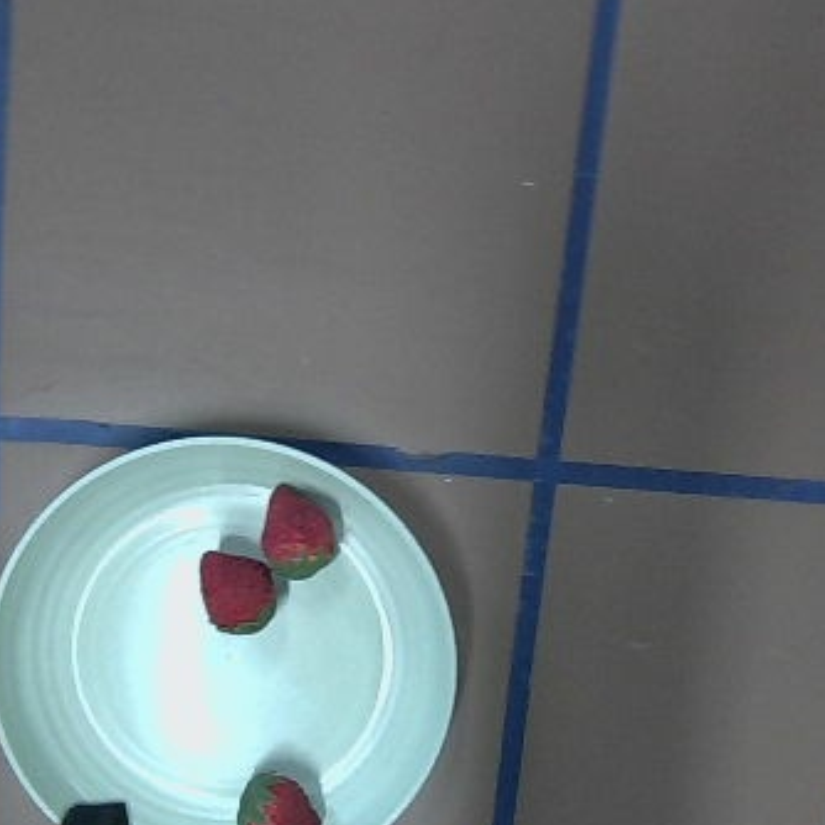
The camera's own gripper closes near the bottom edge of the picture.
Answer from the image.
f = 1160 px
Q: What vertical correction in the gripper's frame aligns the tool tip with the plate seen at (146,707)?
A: The gripper should go 10.3 cm down.
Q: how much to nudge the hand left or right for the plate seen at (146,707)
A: Probably 12.7 cm left.
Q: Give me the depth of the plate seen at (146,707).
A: 50.3 cm or so.
